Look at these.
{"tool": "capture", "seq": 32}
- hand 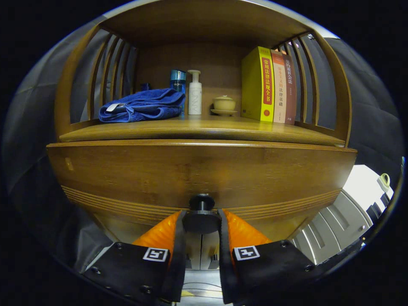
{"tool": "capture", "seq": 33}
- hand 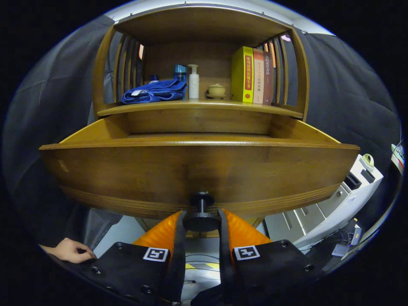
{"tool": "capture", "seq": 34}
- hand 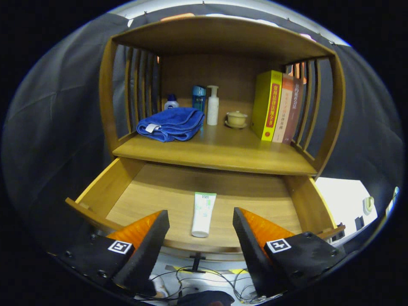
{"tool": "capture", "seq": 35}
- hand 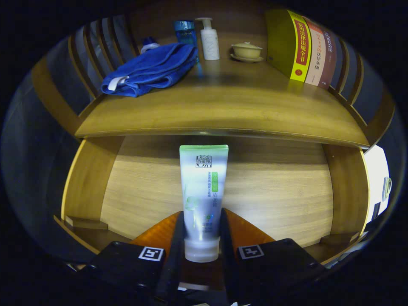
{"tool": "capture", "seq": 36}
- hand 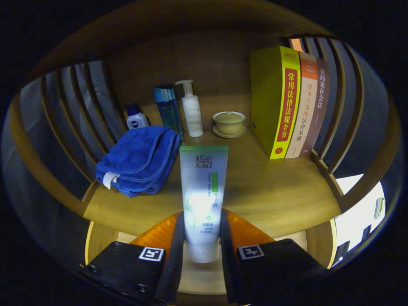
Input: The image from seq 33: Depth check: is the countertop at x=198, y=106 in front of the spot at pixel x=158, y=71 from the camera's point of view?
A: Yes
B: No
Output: A: Yes
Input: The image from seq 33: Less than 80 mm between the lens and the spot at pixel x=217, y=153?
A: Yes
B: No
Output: B: No
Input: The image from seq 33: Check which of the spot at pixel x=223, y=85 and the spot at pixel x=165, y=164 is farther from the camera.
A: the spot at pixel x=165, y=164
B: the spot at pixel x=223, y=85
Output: B: the spot at pixel x=223, y=85
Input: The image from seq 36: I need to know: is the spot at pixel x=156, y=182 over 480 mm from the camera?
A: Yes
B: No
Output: B: No
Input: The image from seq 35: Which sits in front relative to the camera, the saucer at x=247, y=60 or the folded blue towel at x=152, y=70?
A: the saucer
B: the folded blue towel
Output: B: the folded blue towel
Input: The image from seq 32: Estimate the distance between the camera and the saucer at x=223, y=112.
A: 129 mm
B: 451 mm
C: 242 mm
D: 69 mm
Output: B: 451 mm
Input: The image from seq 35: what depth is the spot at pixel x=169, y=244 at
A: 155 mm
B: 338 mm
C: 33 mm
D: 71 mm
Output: D: 71 mm
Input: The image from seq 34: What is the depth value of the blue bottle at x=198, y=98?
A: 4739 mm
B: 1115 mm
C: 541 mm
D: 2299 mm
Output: C: 541 mm
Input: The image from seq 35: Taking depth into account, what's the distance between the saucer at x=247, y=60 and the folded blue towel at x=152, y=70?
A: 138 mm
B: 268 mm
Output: B: 268 mm
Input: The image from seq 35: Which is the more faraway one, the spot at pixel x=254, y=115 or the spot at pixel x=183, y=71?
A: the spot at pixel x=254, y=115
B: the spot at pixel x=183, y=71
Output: B: the spot at pixel x=183, y=71
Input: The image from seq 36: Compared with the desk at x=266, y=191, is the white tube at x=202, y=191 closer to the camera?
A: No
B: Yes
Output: B: Yes
